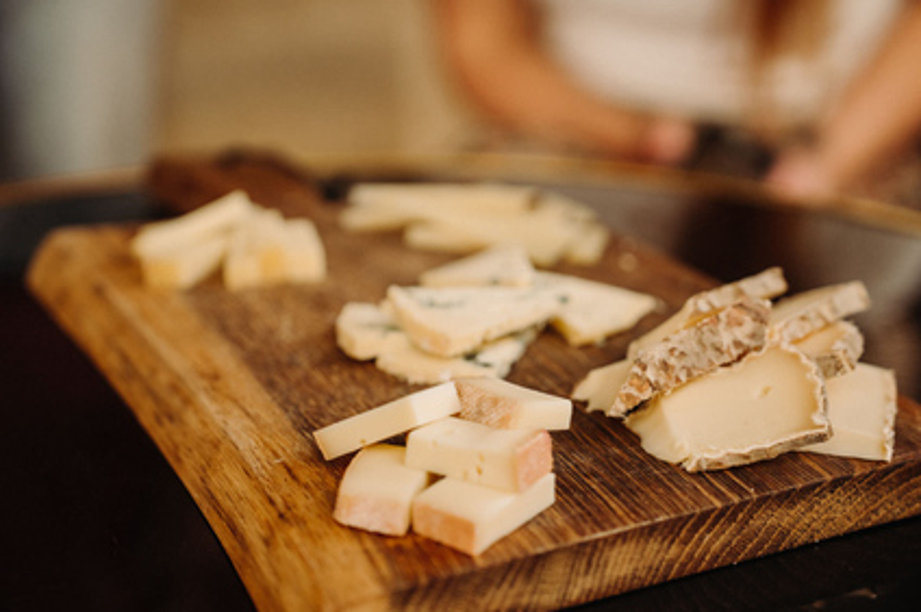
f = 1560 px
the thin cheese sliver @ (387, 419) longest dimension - 0.05 meters.
